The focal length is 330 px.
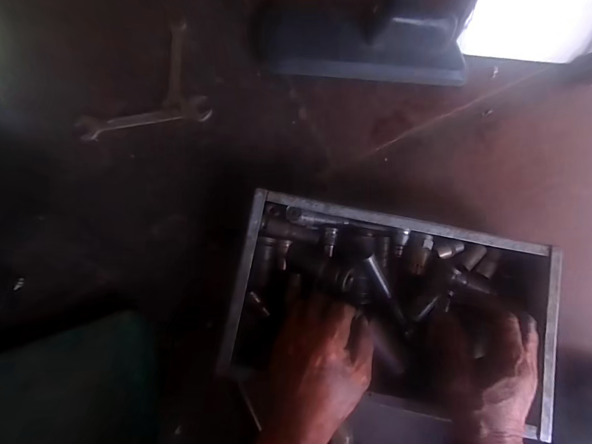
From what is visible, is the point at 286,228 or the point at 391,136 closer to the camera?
the point at 286,228

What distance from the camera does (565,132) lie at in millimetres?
446

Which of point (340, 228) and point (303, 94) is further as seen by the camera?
point (303, 94)

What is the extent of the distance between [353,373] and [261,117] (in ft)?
1.096

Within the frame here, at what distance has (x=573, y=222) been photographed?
43.5cm

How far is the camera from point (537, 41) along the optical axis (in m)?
0.444

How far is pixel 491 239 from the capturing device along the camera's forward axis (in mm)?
350

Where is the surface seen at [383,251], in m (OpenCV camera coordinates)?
(0.108, 0.037, 0.400)

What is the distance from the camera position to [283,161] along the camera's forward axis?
43.6 centimetres

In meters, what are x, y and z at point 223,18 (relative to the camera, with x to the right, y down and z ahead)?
(-0.100, -0.283, 0.459)

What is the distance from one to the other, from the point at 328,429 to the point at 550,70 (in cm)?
53.8

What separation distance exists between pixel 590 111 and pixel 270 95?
1.476 ft

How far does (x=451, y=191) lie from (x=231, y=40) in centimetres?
36.7

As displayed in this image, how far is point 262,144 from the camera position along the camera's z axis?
0.440 metres

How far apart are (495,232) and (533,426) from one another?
0.226 meters

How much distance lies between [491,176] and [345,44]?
266 millimetres

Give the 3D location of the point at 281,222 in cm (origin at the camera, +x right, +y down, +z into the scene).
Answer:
(-1.8, 0.1, 41.0)

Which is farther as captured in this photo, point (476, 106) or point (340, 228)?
point (476, 106)

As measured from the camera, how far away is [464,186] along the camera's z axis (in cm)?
44.2

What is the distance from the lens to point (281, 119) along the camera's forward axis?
44.7cm

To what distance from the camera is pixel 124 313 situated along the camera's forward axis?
0.367m
